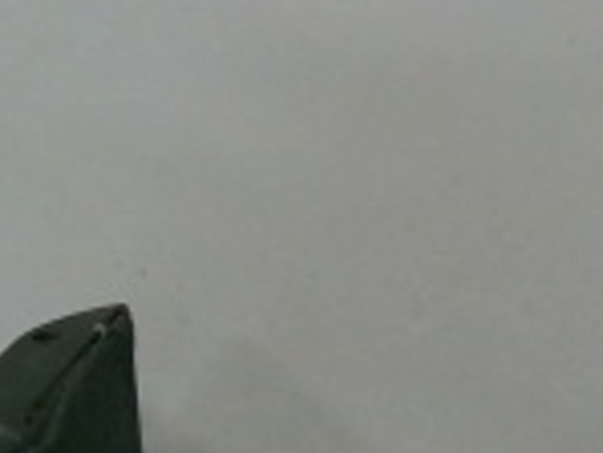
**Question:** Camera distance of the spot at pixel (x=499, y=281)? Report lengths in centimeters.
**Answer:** Looks like 12.5 cm.

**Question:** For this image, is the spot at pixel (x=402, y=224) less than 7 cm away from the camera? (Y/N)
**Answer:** N

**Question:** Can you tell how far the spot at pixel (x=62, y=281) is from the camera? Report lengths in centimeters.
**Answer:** About 12.9 cm from the camera.

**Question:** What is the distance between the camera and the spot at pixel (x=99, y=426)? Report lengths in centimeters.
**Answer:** I'd estimate 8.4 cm.

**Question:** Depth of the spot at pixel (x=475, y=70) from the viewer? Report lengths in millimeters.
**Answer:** I'd estimate 147 mm.

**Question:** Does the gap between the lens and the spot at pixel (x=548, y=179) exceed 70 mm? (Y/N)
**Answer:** Y

